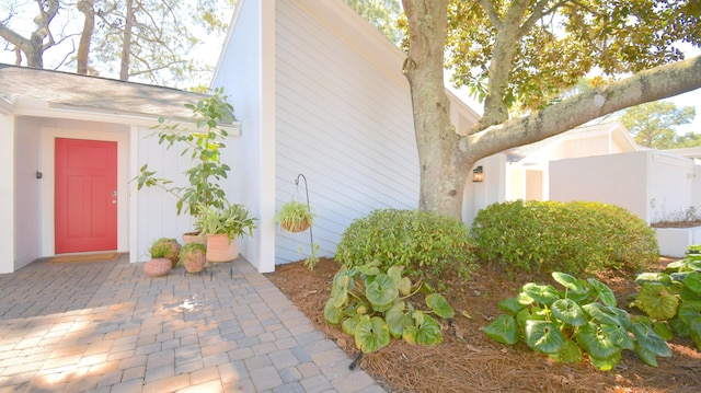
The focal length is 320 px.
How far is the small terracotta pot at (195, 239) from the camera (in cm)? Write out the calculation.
Endpoints: (181, 239), (206, 238)
Actual span ≈ 37.1 cm
Span in pixels = sqrt((206 - 181)^2 + (239 - 238)^2) = 25 px
Distance from the camera = focal length * actual span / span in pixels = 320 * 37.1 / 25 = 474.9 cm
